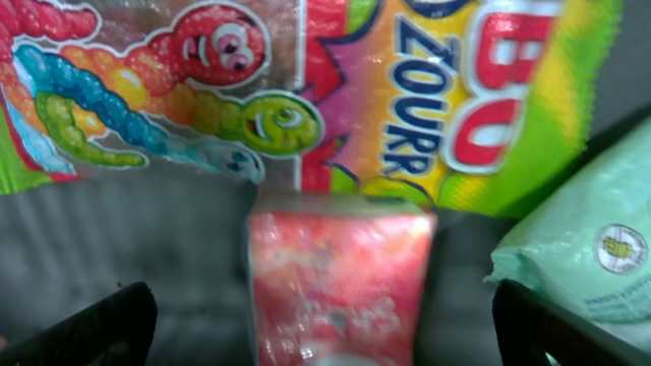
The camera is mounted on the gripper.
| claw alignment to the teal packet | Right 2.8 inches, up 0.6 inches |
